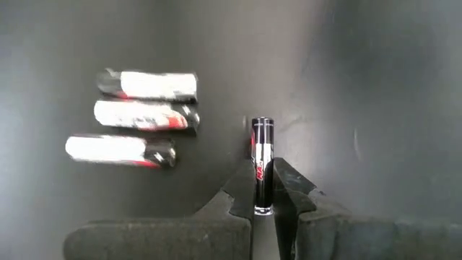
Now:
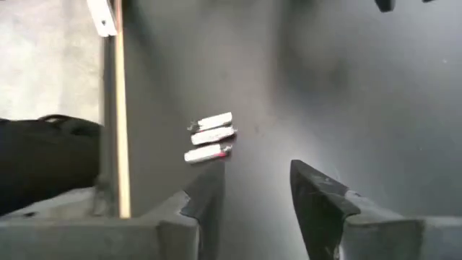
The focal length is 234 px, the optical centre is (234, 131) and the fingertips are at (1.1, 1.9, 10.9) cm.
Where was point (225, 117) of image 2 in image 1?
[181, 83]
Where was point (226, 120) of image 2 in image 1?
[182, 92]
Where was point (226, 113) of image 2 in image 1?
[183, 74]
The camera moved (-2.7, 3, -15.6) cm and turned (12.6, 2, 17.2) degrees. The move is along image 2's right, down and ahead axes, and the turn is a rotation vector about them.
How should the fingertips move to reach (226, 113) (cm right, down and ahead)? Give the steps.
In image 1: (183, 74)
Lens distortion: small
With the camera's turn undone = (183, 74) rotated by (-12.6, -2, -17.2) degrees = (169, 144)
Shift in x = 169 - 226 = -57 px
Pixels from centre = 169 - 234 = -65 px
Depth = (focal length * move right - pixels from centre * move ahead) / shift = (234 * (-2.7) - (-65) * (-15.6)) / (-57) = (-631.8 - 1014) / (-57) = -1645.8 / (-57) = 28.9 cm
Right of the camera = (x - centre x) * depth / focal length = (226 - 234) * 28.9 / 234 = -1.0 cm
Down from the camera = (y - centre y) * depth / focal length = (113 - 131) * 28.9 / 234 = -2.2 cm
From the fingertips = (right, down, depth) - fingertips = (-1.0, -2.2, 28.9) - (1.1, 1.9, 10.9) = (-2.1, -4.1, 18.0) cm
Would closing now pinch that exact spot? no
